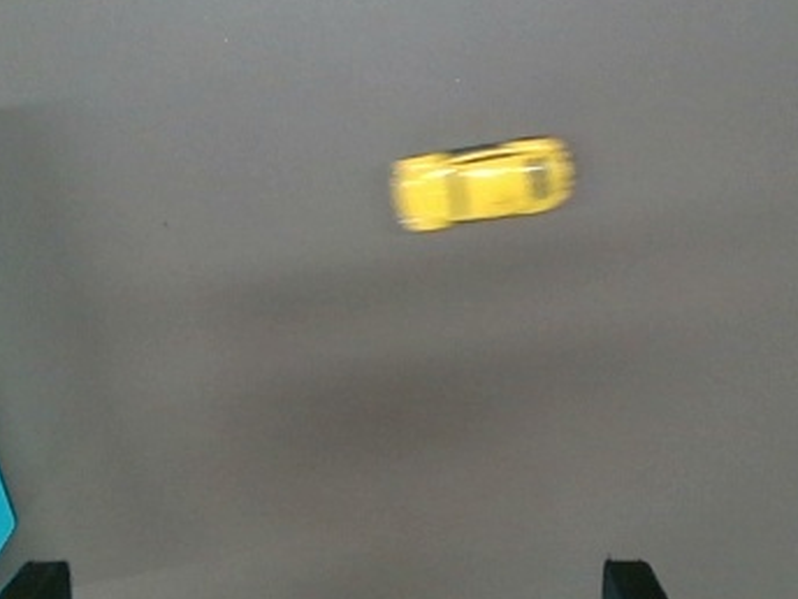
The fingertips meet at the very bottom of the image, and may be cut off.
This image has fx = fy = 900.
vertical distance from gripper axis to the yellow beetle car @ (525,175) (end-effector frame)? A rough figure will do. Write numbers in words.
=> Seven centimetres up.
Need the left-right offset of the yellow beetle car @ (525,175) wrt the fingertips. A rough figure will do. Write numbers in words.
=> Nine centimetres to the right.
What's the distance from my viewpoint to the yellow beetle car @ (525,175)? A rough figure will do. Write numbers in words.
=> Fifty-seven centimetres.
